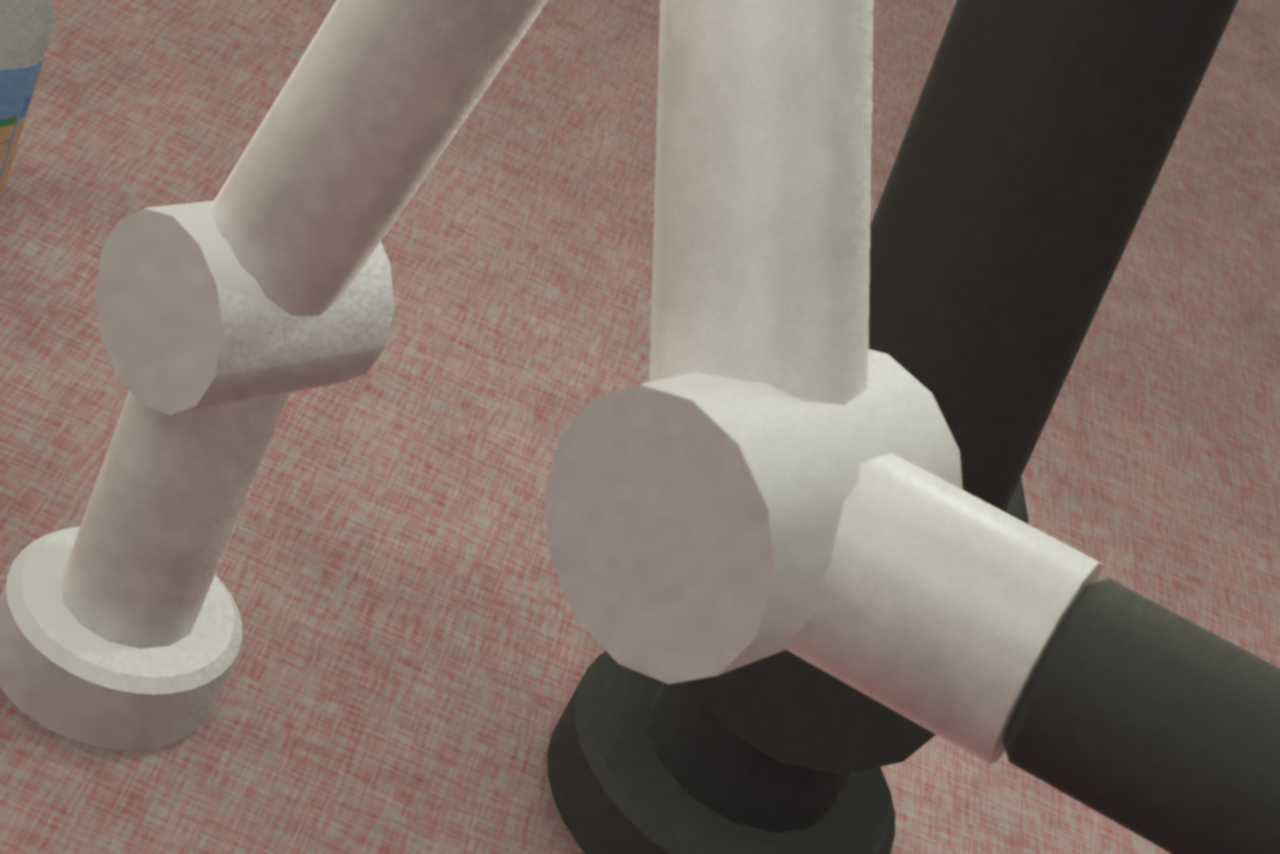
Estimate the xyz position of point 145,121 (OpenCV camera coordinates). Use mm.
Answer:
(-240, -148, 1073)

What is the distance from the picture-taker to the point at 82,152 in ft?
3.372

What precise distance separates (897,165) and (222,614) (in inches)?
10.97

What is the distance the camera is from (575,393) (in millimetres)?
1040

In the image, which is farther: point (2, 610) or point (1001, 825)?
point (1001, 825)

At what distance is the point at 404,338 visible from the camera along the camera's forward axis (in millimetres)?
1017

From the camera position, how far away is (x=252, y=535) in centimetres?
86.3

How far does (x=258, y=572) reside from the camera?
0.847 metres

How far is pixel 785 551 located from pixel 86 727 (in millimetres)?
374

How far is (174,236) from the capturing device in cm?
65.1

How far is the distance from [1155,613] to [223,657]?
397 millimetres

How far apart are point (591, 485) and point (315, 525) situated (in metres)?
0.440

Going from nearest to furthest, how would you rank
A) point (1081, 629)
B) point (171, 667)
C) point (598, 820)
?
point (1081, 629), point (171, 667), point (598, 820)

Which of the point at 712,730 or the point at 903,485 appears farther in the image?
the point at 712,730

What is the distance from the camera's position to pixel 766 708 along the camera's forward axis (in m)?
0.746

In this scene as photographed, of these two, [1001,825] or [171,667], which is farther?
[1001,825]

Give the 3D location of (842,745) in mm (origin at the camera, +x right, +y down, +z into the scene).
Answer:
(68, 107, 742)

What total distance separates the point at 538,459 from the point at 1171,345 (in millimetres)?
536

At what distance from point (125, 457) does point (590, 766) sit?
0.667ft

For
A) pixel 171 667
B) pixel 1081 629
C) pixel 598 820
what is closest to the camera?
pixel 1081 629

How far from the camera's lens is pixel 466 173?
1.165 meters

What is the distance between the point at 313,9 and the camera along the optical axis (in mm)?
1241

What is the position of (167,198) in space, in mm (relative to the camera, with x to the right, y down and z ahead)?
(-219, -106, 1027)
